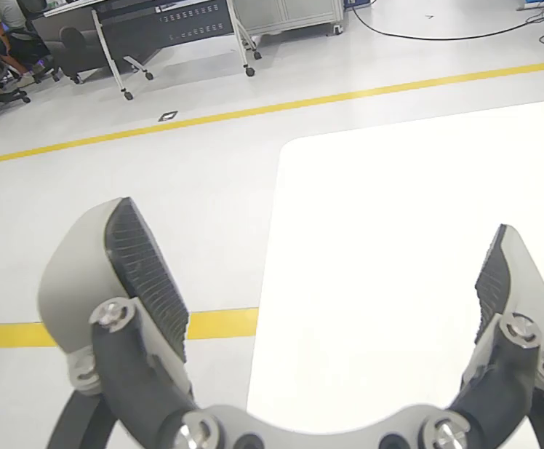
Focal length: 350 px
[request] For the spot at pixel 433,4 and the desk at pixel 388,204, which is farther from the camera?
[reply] The spot at pixel 433,4
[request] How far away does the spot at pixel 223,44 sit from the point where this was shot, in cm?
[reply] ~336.6 centimeters
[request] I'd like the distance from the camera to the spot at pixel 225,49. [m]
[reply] ~3.196 meters
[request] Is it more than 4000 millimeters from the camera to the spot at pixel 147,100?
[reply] No
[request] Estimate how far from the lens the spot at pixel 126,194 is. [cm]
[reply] ~193.3 centimeters
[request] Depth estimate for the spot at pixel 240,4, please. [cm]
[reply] ~281.1 centimeters
